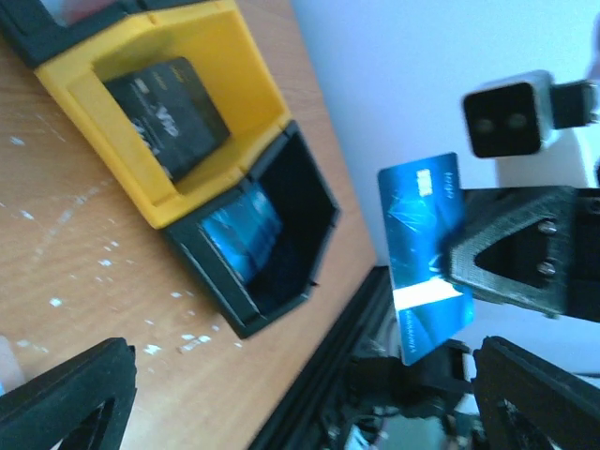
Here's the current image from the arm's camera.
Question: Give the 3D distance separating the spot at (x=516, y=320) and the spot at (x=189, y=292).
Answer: 65.5 centimeters

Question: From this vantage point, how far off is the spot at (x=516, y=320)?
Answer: 69.9 centimeters

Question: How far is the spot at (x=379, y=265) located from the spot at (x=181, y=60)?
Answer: 54.0 centimeters

